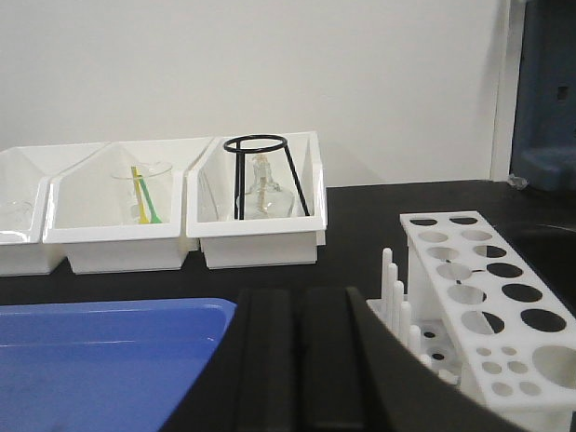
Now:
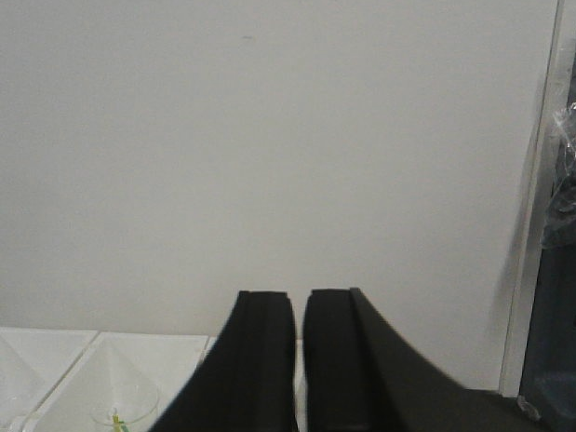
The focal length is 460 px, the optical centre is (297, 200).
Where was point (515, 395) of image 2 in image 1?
[506, 178]
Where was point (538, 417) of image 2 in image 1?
[525, 184]
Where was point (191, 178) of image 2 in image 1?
out of view
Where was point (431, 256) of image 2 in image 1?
[420, 46]
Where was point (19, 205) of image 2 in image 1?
[21, 28]
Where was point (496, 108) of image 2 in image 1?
out of view
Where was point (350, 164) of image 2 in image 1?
out of view
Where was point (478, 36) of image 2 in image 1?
out of view
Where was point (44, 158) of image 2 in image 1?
out of view
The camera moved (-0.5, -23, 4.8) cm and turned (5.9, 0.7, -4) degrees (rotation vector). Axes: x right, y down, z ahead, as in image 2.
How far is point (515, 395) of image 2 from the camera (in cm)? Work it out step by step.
Match in image 1: (506, 178)
Lens distortion: small
Without the rotation = (506, 178) rotated by (-5.9, -0.7, 4) degrees = (499, 240)
Parallax in y = 240 − 395 = -155 px
Pixels from centre = 240 − 200 = 40 px
Depth = (focal length × move down − pixels from centre × move ahead) ÷ parallax = (460 × (-23) − 40 × 4.8) ÷ (-155) = (-10580 − 192) ÷ (-155) = -10772 ÷ (-155) = 69.5 cm
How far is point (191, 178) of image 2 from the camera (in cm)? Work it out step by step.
Match in image 1: out of view, so can't triangulate
Depth by eye ≈ 67.1 cm
